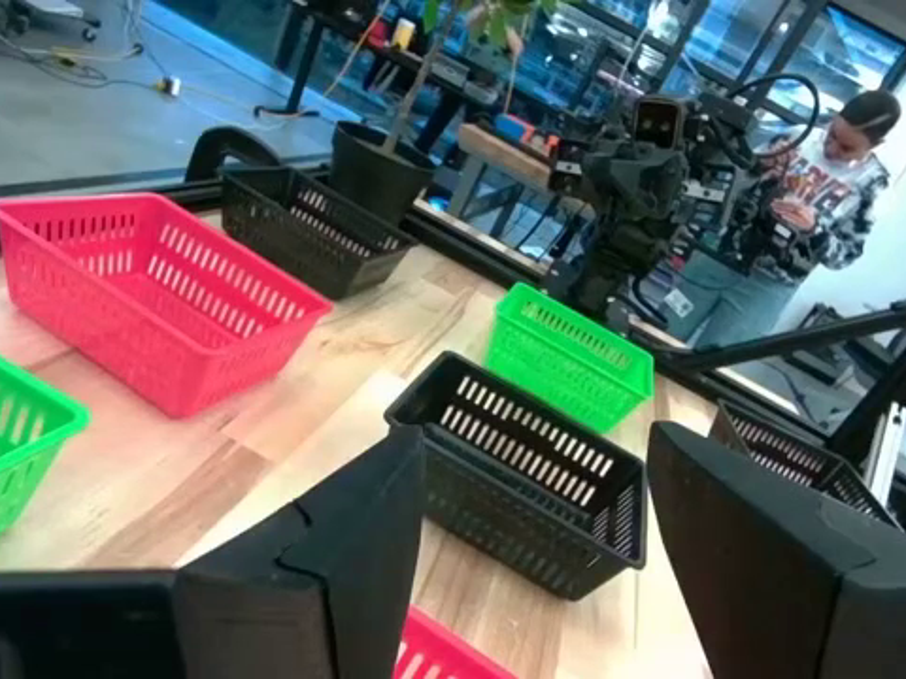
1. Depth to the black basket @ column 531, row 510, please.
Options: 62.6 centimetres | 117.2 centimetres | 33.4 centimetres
33.4 centimetres
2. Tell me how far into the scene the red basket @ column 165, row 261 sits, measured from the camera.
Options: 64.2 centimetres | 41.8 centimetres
41.8 centimetres
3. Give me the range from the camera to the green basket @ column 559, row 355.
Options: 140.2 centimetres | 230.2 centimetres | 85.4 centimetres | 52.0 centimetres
52.0 centimetres
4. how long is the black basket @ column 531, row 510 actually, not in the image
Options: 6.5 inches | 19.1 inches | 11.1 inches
6.5 inches
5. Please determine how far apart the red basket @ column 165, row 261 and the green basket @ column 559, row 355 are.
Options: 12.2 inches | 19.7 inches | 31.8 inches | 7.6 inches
12.2 inches
